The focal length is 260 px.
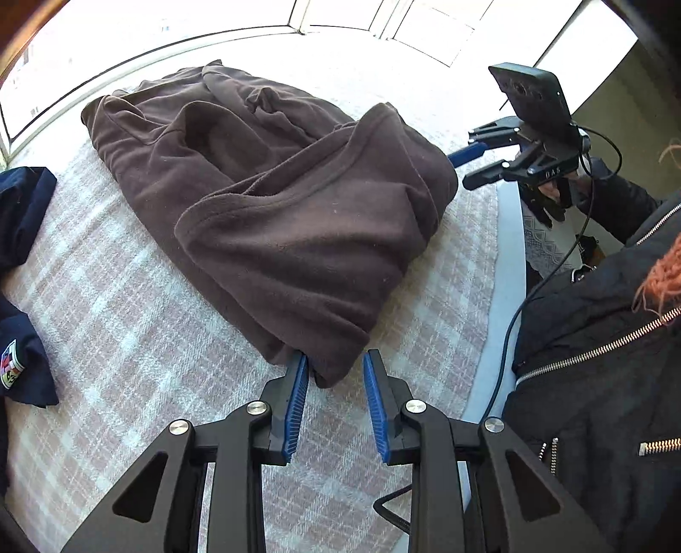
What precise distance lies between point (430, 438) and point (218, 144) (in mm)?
221

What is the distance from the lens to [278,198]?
5.23 inches

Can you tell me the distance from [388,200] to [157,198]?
148mm

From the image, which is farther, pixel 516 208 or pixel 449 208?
pixel 516 208

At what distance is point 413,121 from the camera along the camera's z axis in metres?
0.34

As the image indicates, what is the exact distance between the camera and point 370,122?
0.15 m

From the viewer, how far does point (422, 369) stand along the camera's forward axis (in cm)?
16.4

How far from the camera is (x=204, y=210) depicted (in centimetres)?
11.1

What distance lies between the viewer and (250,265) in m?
0.12

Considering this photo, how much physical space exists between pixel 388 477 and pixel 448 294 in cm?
14.6

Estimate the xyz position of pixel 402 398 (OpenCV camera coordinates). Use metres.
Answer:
(0.023, 0.040, 0.085)

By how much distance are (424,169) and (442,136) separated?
269 millimetres

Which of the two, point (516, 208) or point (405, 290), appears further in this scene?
point (516, 208)

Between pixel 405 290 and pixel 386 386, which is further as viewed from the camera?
pixel 405 290

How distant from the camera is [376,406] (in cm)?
8.5

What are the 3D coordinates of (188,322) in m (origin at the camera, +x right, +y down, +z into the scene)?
(-0.086, 0.021, 0.131)

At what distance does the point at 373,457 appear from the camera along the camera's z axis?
12.9cm

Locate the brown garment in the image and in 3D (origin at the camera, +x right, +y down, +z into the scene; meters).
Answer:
(298, 221), at (-0.020, -0.033, 0.129)
